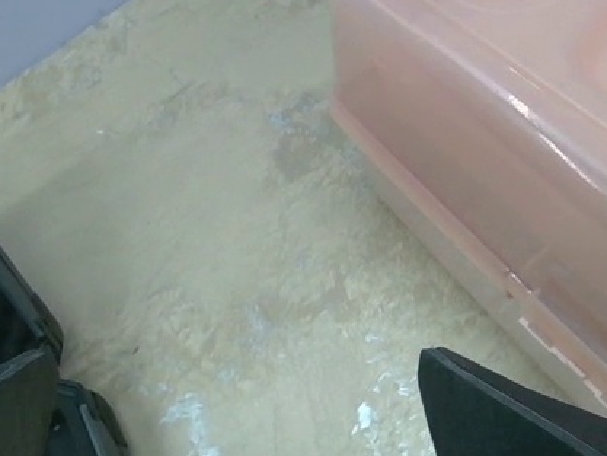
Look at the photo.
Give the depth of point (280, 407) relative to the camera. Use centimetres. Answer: It's roughly 43.2 cm from the lens.
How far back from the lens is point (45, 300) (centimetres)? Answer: Around 50.7 cm.
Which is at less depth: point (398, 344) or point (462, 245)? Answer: The nearer one is point (462, 245).
